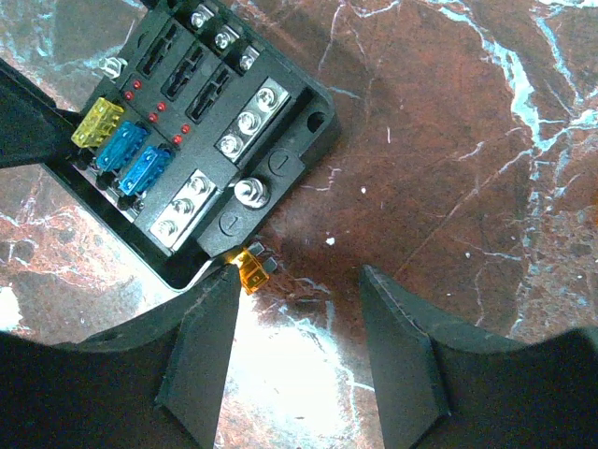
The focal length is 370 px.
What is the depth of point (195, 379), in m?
0.092
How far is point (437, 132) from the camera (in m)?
0.141
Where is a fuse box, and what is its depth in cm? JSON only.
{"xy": [202, 126], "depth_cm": 12.6}
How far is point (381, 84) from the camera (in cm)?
14.2
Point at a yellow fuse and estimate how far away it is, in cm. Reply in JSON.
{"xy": [103, 117], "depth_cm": 12.9}
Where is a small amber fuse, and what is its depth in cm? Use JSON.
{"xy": [254, 276], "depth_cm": 14.9}
